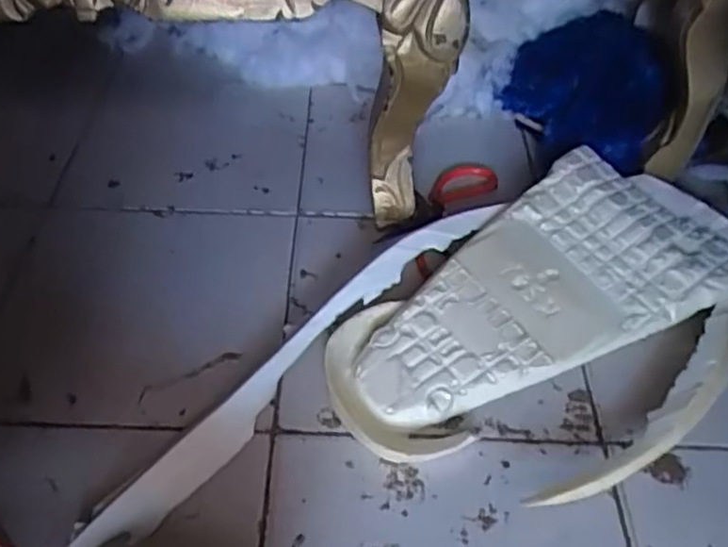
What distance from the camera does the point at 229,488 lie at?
608 mm

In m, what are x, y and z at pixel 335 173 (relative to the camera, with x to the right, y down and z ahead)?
(-0.036, -0.126, 0.908)

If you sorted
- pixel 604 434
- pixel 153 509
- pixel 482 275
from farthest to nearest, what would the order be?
pixel 482 275
pixel 604 434
pixel 153 509

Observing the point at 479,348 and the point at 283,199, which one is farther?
the point at 283,199

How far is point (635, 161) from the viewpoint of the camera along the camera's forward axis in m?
0.909

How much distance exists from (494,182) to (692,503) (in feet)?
1.410

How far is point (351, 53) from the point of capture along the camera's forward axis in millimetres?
996

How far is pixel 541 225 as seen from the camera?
79.3cm

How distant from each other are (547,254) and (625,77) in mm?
315

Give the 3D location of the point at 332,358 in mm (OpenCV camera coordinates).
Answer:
(-30, 81, 685)

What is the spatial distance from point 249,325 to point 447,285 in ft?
0.673

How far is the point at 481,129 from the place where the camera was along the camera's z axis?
1014mm

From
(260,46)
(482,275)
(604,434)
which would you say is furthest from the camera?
(260,46)

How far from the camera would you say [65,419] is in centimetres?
65.2

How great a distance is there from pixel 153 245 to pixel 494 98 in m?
0.493

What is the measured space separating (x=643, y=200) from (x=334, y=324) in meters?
0.390

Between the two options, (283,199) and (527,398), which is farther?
(283,199)

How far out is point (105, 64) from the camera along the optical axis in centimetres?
104.5

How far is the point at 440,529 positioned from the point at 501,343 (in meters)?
0.184

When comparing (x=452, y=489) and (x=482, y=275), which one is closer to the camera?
(x=452, y=489)

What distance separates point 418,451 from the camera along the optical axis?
64.0 cm

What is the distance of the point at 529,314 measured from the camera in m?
0.723

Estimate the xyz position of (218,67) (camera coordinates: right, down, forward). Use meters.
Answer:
(-0.215, -0.303, 1.059)
